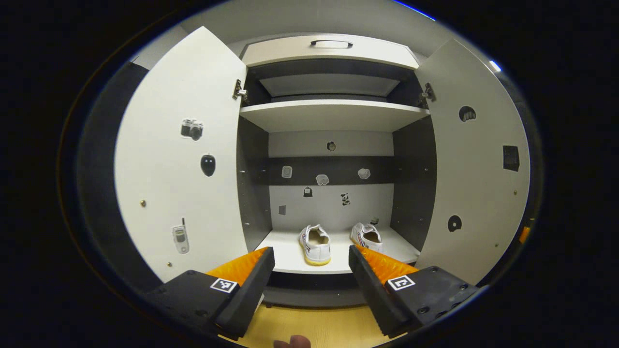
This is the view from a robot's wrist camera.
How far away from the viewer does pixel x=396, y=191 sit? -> About 51.0 centimeters
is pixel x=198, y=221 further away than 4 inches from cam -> Yes
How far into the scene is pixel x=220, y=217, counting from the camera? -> About 24.8 centimeters
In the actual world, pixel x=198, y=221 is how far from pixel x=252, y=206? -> About 23.3 centimeters
